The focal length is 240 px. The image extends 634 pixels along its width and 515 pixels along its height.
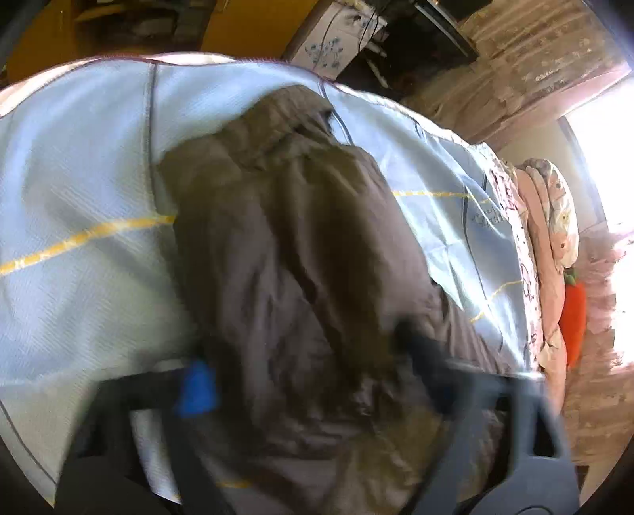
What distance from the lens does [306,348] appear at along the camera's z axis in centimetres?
9.9

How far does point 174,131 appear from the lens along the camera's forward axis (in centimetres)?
11.7

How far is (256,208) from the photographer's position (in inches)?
3.89

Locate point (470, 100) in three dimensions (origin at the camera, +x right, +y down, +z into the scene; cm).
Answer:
(79.1, -78.0, 88.0)

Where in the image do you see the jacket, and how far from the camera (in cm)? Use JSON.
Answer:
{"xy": [297, 258], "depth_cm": 10.2}

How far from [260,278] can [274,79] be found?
0.580ft

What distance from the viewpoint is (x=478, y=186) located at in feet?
1.018

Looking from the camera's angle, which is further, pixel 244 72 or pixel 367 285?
pixel 244 72

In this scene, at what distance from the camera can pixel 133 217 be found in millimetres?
96

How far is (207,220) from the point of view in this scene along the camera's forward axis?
91 millimetres

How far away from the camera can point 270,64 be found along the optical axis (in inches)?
6.75

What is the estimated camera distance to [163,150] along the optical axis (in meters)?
0.111

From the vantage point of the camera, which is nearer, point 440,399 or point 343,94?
point 440,399

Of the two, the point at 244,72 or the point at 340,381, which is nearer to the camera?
the point at 340,381

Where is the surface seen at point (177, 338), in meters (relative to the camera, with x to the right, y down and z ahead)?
(-0.065, 0.040, 0.095)

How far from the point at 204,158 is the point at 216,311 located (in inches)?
2.86

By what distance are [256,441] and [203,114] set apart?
0.617 ft

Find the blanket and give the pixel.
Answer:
(79, 178)

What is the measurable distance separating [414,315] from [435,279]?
0.392 feet
